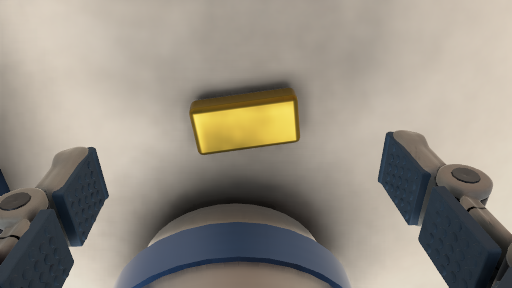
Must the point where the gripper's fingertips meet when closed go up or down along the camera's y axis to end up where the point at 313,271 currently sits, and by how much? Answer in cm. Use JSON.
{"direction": "down", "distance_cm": 5.1}

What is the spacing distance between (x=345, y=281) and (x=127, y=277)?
0.353 ft

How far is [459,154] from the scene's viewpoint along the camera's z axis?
207 millimetres

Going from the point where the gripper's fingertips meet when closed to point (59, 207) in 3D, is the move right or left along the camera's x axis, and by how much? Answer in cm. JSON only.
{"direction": "left", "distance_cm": 5.5}

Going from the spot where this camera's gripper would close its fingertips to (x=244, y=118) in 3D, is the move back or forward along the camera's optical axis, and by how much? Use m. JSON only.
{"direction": "forward", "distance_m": 0.032}

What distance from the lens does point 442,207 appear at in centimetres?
10.1

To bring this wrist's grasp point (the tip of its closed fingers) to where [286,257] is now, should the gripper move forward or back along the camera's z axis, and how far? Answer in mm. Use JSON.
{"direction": "forward", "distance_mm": 24}

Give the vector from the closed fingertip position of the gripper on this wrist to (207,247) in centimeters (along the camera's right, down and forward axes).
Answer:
(-1.7, 3.9, 2.4)

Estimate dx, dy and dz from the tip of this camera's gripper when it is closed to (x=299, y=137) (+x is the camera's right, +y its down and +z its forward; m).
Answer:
(0.026, -0.010, 0.040)

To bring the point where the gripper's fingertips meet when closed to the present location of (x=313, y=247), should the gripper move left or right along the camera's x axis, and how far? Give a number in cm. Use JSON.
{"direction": "right", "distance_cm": 3.3}

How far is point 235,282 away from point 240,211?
5.4 cm

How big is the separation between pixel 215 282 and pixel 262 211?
0.201ft

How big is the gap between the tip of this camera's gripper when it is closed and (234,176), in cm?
6.6

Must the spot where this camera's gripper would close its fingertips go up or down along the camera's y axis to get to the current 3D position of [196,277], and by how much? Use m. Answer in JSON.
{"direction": "down", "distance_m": 0.049}

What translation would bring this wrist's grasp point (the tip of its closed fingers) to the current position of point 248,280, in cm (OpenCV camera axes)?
(0.1, 4.9, 1.1)

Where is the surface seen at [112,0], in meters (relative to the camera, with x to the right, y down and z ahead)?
(-0.061, -0.061, 0.155)

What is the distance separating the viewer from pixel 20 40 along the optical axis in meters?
0.161

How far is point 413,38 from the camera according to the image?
0.172 metres

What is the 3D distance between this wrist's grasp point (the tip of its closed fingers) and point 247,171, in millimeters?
64

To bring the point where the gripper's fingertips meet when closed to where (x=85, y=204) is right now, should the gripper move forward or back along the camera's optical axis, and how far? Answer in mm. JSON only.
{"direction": "back", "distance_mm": 18}
